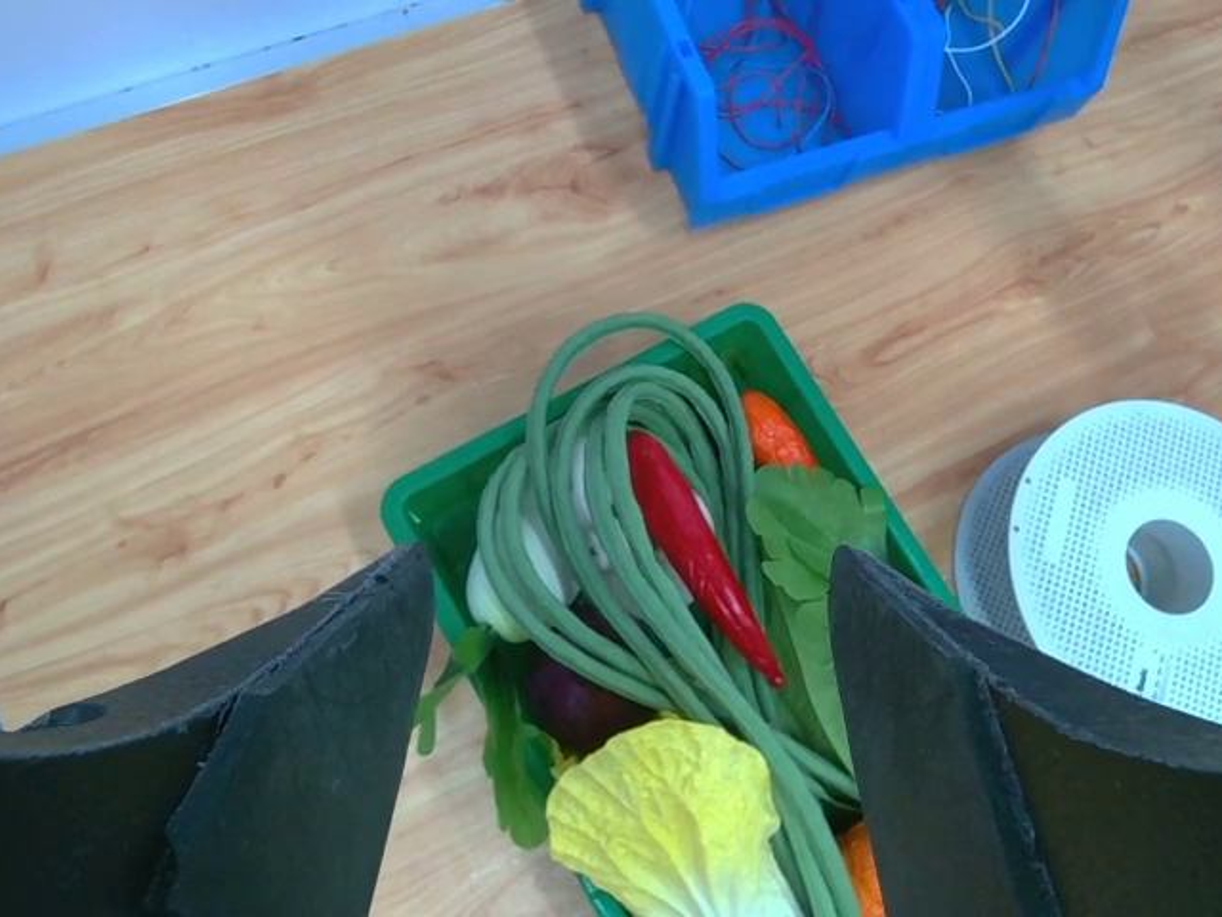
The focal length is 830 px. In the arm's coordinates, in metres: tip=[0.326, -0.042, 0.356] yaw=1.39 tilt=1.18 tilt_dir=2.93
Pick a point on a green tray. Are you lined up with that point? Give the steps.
Green tray: at (428, 507)
Going straight down, the gripper lands at: (584, 657)
Offset right in the image ≈ -0.086 m
Offset up in the image ≈ 0.081 m
Image right, in the arm's axes = (cos(yaw), sin(yaw)) = (cos(1.39), sin(1.39)) = (0.180, 0.984)
Image up, in the arm's axes = (-sin(yaw), cos(yaw)) = (-0.984, 0.180)
Move = offset right * image right + offset up * image up = -0.086 * (0.180, 0.984) + 0.081 * (-0.984, 0.180) = (-0.095, -0.070) m
New position = tip + move = (0.326, -0.042) + (-0.095, -0.070) = (0.231, -0.112) m
Distance to move = sqrt((-0.095)^2 + (-0.070)^2) = 0.118 m
Lined up (within 0.02 m)? 0.118 >= 0.02, so no
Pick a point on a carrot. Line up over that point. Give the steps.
Carrot: at (776, 438)
Going straight down, the gripper lands at: (584, 657)
Offset right in the image ≈ 0.106 m
Offset up in the image ≈ 0.126 m
Image right, in the arm's axes = (cos(yaw), sin(yaw)) = (cos(1.39), sin(1.39)) = (0.180, 0.984)
Image up, in the arm's axes = (-sin(yaw), cos(yaw)) = (-0.984, 0.180)
Move = offset right * image right + offset up * image up = 0.106 * (0.180, 0.984) + 0.126 * (-0.984, 0.180) = (-0.105, 0.127) m
New position = tip + move = (0.326, -0.042) + (-0.105, 0.127) = (0.221, 0.085) m
Distance to move = sqrt((-0.105)^2 + 0.127^2) = 0.165 m
Lined up before moving (within 0.02 m)? 0.165 >= 0.02, so no
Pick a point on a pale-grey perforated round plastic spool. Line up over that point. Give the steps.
Pale-grey perforated round plastic spool: at (1131, 497)
Going straight down, the gripper lands at: (584, 657)
Offset right in the image ≈ 0.315 m
Offset up in the image ≈ 0.097 m
Image right, in the arm's axes = (cos(yaw), sin(yaw)) = (cos(1.39), sin(1.39)) = (0.180, 0.984)
Image up, in the arm's axes = (-sin(yaw), cos(yaw)) = (-0.984, 0.180)
Move = offset right * image right + offset up * image up = 0.315 * (0.180, 0.984) + 0.097 * (-0.984, 0.180) = (-0.039, 0.327) m
New position = tip + move = (0.326, -0.042) + (-0.039, 0.327) = (0.287, 0.285) m
Distance to move = sqrt((-0.039)^2 + 0.327^2) = 0.329 m
Lined up before moving (within 0.02 m)? 0.329 >= 0.02, so no
